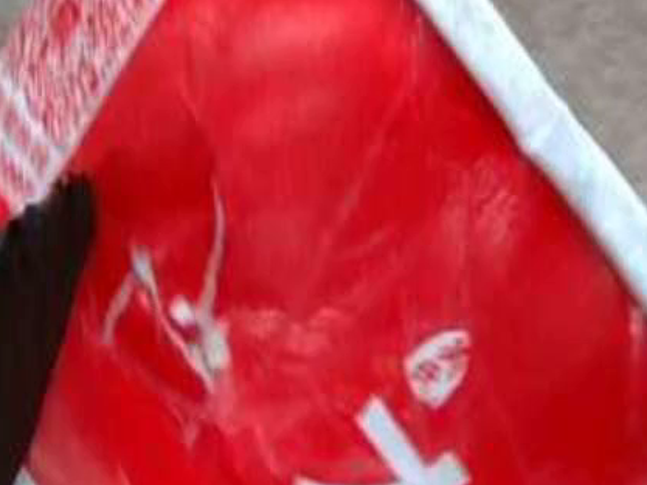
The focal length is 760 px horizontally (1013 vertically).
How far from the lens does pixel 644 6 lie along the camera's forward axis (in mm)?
248

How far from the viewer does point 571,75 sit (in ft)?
0.743

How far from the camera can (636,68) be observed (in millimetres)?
236

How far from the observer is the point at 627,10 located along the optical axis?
0.245 metres

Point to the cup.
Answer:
[376, 349]

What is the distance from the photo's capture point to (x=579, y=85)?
225 millimetres
